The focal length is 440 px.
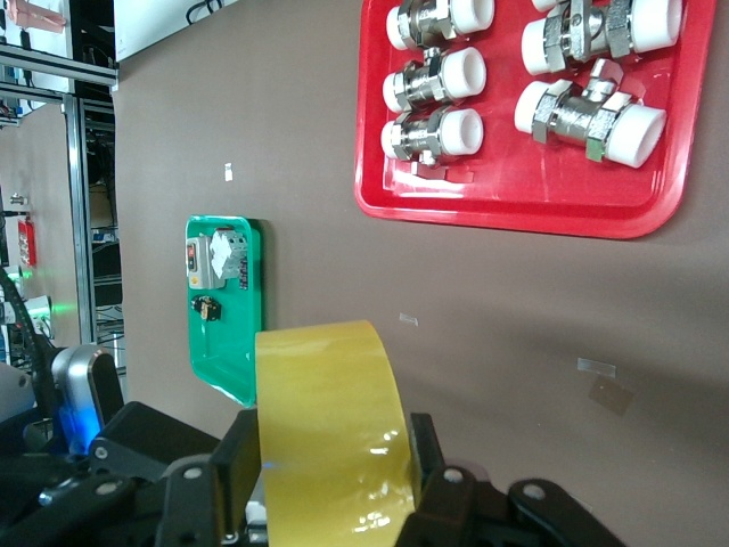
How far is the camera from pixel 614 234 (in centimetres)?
32.9

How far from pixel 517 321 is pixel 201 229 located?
0.65m

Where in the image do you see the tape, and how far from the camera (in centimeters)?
(329, 422), 14.2 centimeters

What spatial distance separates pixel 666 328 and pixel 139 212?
1.22 meters

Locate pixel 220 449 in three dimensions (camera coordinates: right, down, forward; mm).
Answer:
(-44, 52, 130)

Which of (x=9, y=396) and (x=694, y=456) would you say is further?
(x=694, y=456)

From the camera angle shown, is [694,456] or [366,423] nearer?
[366,423]

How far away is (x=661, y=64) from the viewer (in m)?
0.32

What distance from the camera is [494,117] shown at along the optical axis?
0.42m

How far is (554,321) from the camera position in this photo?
398 millimetres

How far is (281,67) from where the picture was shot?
0.67 meters

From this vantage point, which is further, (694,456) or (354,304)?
(354,304)

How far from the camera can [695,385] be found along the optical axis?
325 millimetres

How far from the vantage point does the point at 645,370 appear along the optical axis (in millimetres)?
349

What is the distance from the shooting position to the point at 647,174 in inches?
12.90

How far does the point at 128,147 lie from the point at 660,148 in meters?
1.29

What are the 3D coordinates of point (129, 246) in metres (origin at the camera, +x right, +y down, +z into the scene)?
(-0.697, -0.084, 1.283)

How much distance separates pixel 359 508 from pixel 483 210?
337mm
